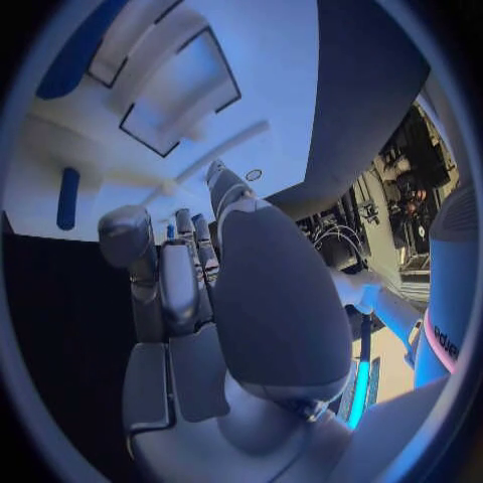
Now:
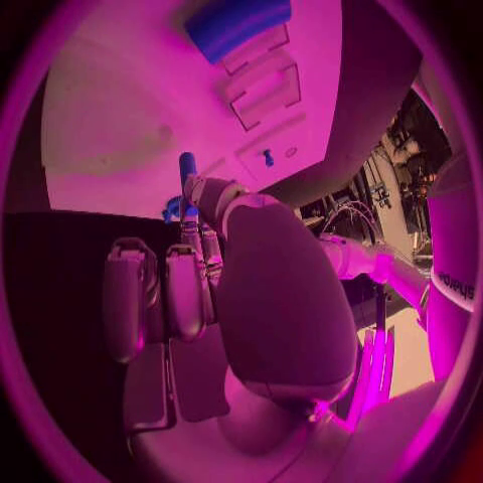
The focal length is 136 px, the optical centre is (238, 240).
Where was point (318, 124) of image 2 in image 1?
[290, 137]
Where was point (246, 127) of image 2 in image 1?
[161, 153]
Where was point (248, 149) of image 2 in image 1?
[189, 175]
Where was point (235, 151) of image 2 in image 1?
[174, 178]
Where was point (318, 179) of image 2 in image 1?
[299, 201]
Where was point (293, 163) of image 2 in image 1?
[261, 187]
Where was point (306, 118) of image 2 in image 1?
[269, 128]
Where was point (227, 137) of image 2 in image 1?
[157, 163]
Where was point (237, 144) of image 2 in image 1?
[174, 170]
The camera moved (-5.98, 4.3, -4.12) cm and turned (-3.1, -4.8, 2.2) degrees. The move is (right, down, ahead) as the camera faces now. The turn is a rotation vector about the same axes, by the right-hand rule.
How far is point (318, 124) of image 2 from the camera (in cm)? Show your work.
Match in image 1: (290, 137)
Lens distortion: too large to triangulate
Estimated depth ~ 16.1 cm
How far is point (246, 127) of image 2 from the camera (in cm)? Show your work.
Match in image 1: (161, 153)
Lens distortion: too large to triangulate
Estimated depth ~ 12.7 cm
